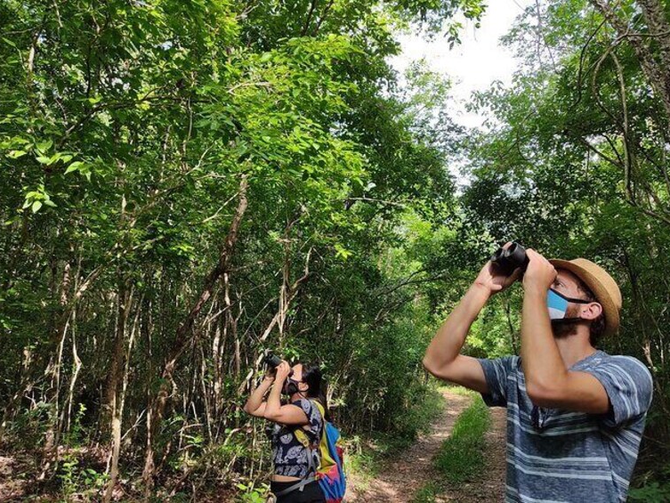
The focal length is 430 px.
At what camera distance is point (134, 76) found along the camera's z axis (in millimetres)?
3440

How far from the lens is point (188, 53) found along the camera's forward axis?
348cm

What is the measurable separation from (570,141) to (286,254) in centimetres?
500

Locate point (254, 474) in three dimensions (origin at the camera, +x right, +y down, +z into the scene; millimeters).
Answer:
(-1252, 3504, 6820)

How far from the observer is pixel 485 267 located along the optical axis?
5.04 feet

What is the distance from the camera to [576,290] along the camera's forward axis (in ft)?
4.50

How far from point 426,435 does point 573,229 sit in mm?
8343

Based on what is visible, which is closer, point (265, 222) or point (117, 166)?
point (117, 166)

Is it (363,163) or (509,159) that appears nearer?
(363,163)

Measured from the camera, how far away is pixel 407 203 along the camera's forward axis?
7.67m

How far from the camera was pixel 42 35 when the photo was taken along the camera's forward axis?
3686mm

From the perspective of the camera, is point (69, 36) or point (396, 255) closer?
point (69, 36)

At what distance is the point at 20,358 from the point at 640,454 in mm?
8902

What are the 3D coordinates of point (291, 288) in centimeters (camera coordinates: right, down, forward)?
(-68, 57, 679)

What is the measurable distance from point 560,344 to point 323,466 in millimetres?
2453

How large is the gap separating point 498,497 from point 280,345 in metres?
4.84

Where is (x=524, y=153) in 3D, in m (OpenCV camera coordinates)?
(3.77, -1.94, 8.47)

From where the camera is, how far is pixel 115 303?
700cm

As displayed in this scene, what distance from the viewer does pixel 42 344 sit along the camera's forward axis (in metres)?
4.25

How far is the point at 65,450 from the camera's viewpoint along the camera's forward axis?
19.5 feet

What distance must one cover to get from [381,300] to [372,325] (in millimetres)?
718

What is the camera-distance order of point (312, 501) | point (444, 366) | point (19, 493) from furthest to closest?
point (19, 493) → point (312, 501) → point (444, 366)

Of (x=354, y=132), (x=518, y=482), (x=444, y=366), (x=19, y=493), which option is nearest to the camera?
(x=518, y=482)
